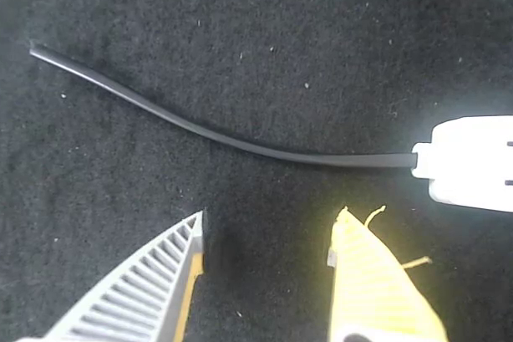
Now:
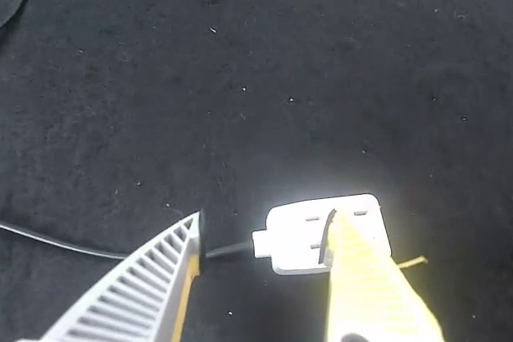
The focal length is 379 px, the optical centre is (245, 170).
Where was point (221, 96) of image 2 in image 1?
out of view
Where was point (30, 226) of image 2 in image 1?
[133, 87]
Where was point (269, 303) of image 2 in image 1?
[418, 233]
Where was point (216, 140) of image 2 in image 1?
[385, 0]
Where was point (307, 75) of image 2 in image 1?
out of view
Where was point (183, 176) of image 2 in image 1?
[332, 48]
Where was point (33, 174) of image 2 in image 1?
[134, 14]
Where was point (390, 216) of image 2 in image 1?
out of view
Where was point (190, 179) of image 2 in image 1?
[341, 54]
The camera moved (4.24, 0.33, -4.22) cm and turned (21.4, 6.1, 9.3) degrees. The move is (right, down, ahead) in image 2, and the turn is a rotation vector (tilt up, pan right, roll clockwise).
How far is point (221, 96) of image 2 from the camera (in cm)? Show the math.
Match in image 1: out of view, so can't triangulate
Depth by eye ≈ 20.5 cm
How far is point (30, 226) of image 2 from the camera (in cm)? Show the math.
Match in image 1: (133, 87)
Lens distortion: small
Corrected for the turn = (133, 87) rotated by (-21.4, -6.1, -9.3) degrees = (87, 253)
Parallax in x = 87 − 30 = 57 px
Pixels from centre = 87 − 245 = -158 px
Depth = (focal length × move right − pixels from centre × move ahead) ÷ parallax = (379 × 4.24 − (-158) × (-4.22)) ÷ 57 = (1606.96 − 666.76) ÷ 57 = 940.2 ÷ 57 = 16.5 cm
